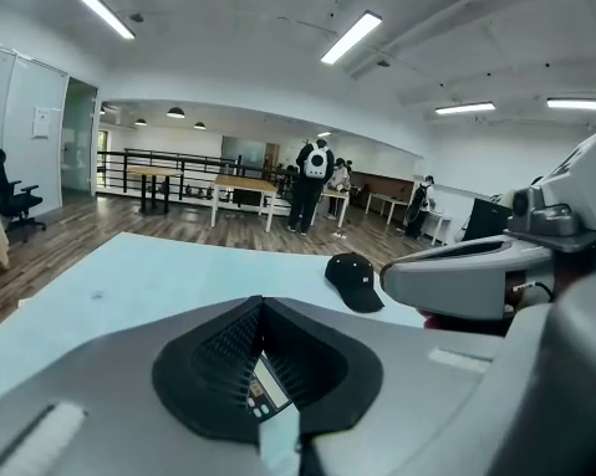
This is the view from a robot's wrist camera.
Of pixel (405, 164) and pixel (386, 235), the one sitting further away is pixel (405, 164).
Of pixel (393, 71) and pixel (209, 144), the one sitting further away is pixel (209, 144).
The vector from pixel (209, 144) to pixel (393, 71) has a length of 5.50 metres.
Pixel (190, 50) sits 2.12 metres from the camera.
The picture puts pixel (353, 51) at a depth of 2.48 metres.
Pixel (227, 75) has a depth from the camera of 2.61 metres.
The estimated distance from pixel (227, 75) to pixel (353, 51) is 2.52 metres.
